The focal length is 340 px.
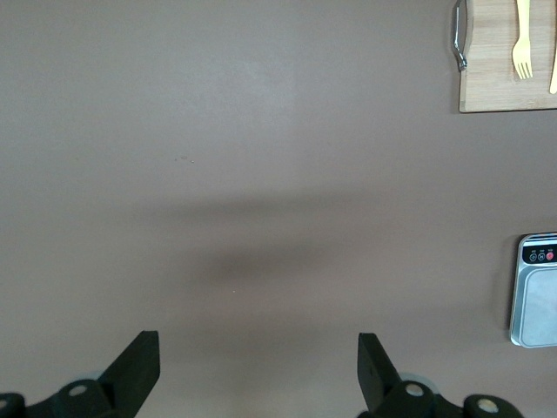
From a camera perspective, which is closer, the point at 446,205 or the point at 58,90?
the point at 58,90

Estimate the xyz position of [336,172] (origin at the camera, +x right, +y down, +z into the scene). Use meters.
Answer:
(0.084, -0.061, 0.515)

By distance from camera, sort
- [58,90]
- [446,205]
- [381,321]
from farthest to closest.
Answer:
[381,321], [446,205], [58,90]

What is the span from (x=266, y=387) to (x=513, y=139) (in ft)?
1.90

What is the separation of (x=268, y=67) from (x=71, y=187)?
334 mm

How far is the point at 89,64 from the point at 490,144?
60.0 centimetres

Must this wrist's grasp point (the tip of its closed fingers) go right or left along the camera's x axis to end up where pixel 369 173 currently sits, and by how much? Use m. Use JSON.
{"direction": "right", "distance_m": 0.146}

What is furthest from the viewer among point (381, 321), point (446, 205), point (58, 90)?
point (381, 321)

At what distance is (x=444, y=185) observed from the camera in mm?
532

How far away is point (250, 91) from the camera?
47.9 centimetres

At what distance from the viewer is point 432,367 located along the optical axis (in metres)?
0.61

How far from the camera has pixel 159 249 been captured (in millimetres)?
521

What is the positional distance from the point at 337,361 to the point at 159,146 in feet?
1.51

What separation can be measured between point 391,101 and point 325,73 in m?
0.11

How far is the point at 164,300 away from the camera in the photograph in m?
0.54

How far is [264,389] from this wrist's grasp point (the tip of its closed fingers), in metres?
0.49

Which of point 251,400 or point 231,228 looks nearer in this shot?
point 231,228

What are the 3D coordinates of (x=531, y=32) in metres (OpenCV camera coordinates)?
(0.360, -0.259, 0.482)

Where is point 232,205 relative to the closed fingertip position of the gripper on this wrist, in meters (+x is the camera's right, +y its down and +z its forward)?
(-0.063, -0.073, 0.350)

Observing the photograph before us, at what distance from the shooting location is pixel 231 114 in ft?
1.59

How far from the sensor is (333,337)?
1.897 feet

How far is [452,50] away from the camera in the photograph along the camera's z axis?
48.8 centimetres

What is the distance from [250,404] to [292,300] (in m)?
0.21

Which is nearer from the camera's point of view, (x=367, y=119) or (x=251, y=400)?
(x=367, y=119)

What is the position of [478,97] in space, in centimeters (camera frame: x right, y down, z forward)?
(29.5, -17.2, 50.0)

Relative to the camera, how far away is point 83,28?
0.45 metres

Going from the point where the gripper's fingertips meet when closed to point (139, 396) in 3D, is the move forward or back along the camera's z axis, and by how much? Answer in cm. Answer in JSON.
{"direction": "back", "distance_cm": 3.3}
